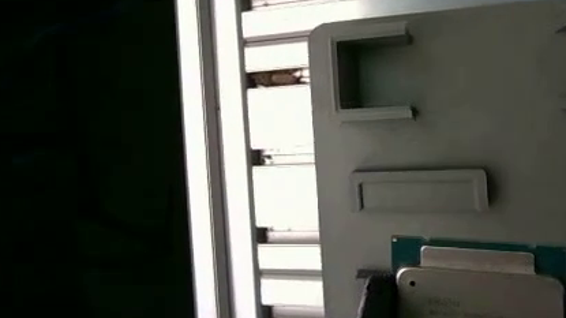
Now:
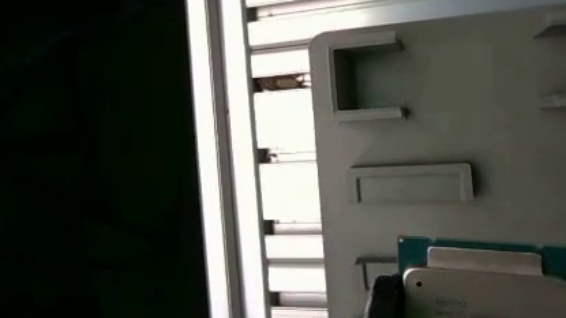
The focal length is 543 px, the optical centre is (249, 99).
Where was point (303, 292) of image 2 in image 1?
[298, 306]
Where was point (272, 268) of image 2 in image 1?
[264, 279]
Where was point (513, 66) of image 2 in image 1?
[533, 62]
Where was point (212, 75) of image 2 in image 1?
[202, 69]
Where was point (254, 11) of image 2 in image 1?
[248, 0]
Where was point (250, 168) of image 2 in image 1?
[242, 170]
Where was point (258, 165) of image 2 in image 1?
[251, 168]
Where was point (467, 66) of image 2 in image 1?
[482, 62]
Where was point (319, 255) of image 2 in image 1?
[317, 267]
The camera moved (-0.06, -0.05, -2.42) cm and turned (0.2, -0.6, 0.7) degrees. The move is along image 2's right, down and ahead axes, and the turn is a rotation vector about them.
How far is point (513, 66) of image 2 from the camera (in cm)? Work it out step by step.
In image 1: (533, 62)
Lens distortion: small
Without the rotation = (533, 62) rotated by (-0.2, 0.6, -0.7) degrees = (540, 60)
Disparity in x = 540 - 513 = 27 px
Pixels from centre = 540 - 249 = 291 px
Depth = (focal length * move right - pixels from centre * move ahead) / disparity = (543 * (-0.06) - 291 * (-2.42)) / 27 = (-32.58 - (-704.22)) / 27 = 671.64 / 27 = 24.9 cm
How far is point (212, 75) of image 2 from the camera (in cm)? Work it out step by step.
In image 1: (202, 69)
Lens distortion: small
Without the rotation = (202, 69) rotated by (-0.2, 0.6, -0.7) degrees = (207, 71)
Disparity in x = 207 - 212 = -5 px, too small to triangulate
Depth by eye ≈ 30.2 cm
